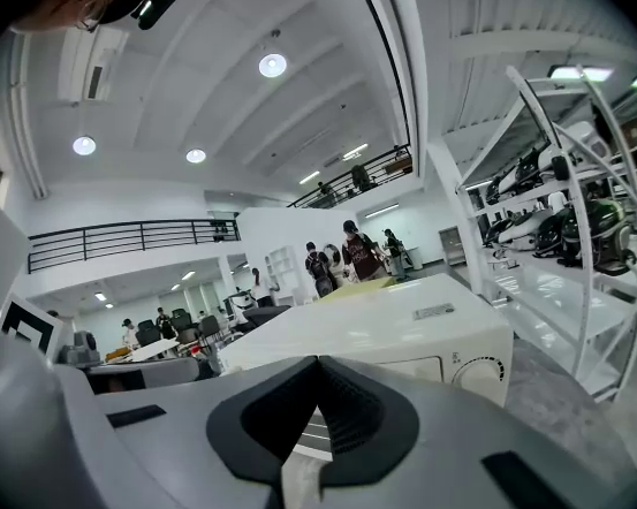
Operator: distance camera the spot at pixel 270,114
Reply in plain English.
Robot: I'd say 13.4 feet.
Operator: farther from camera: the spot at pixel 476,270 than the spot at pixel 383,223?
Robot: no
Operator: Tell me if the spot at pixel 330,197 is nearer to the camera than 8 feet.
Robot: no
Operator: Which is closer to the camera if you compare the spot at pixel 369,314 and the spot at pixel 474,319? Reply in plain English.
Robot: the spot at pixel 474,319
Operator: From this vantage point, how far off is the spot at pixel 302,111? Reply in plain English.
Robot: About 14.0 feet.
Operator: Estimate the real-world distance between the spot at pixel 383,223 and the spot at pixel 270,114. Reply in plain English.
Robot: They're about 15.5 feet apart.
